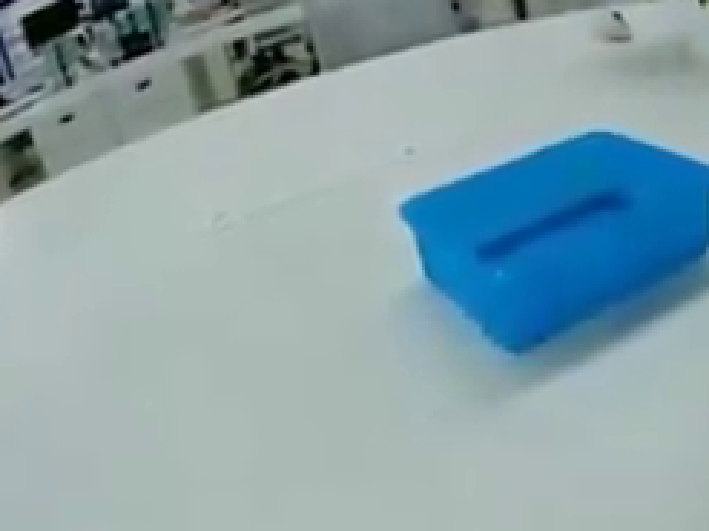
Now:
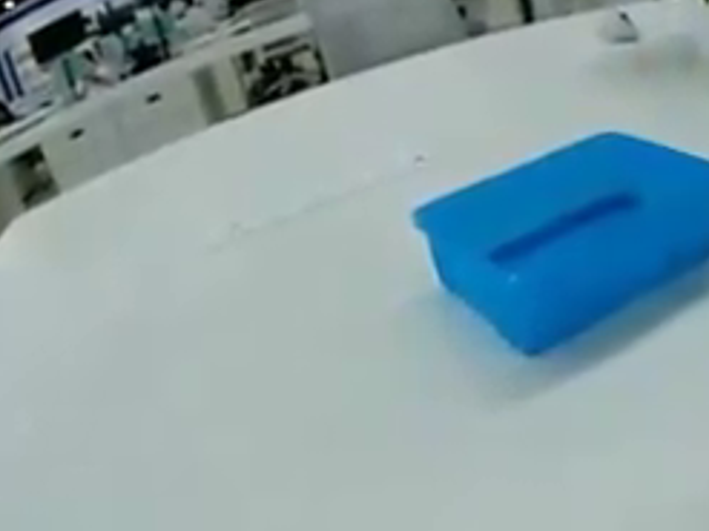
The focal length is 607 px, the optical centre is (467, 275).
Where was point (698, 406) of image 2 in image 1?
[682, 408]
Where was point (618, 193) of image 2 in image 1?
[607, 192]
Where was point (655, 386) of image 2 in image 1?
[639, 387]
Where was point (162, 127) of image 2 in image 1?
[152, 114]
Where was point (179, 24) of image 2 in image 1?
[172, 11]
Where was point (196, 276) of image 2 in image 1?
[181, 265]
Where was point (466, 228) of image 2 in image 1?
[453, 223]
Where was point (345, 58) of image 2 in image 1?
[337, 50]
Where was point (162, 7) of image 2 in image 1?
out of view
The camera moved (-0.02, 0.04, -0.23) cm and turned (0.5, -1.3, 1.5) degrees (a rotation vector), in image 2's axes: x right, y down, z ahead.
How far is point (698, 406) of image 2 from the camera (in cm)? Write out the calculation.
Same point in image 1: (682, 408)
Lens distortion: too large to triangulate
Depth by eye ≈ 26.4 cm
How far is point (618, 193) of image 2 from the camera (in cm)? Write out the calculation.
Same point in image 1: (607, 192)
Lens distortion: small
Without the rotation = (607, 192) rotated by (-0.5, 1.3, -1.5) degrees = (619, 193)
Parallax in x = 619 - 618 = 1 px, too small to triangulate
Depth by eye ≈ 44.0 cm
